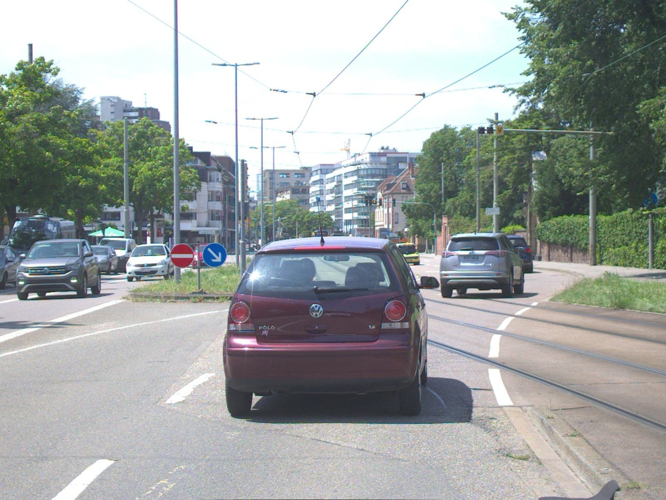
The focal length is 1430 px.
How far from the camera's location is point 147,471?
9299mm

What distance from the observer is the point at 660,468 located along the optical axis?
8.77 m

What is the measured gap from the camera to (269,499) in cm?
822

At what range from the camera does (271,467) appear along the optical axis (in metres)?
9.32

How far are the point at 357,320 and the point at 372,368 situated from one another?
0.38 meters

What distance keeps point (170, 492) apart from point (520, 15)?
4546 cm

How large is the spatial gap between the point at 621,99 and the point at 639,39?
6.82 ft

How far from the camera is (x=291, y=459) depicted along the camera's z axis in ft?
31.7

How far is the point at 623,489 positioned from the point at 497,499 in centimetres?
78

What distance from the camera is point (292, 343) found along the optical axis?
1088 cm

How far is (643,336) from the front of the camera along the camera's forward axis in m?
21.2

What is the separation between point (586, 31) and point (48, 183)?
86.0ft

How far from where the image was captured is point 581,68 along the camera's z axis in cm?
4771

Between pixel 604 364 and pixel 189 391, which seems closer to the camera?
pixel 189 391

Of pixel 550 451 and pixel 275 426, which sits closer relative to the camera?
pixel 550 451

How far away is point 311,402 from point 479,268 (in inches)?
972

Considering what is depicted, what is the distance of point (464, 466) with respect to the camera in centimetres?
944

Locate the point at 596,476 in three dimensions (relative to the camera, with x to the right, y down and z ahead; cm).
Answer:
(158, 135, 860)

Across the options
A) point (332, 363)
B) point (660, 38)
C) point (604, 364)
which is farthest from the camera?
point (660, 38)

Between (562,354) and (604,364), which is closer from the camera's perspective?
(604,364)

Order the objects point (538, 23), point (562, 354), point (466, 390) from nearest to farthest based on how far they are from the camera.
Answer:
point (466, 390), point (562, 354), point (538, 23)

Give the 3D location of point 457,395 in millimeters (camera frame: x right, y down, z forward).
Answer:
(1165, 1351, 13342)

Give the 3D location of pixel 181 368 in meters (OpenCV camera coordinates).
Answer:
(-1.73, 1.34, 16.27)
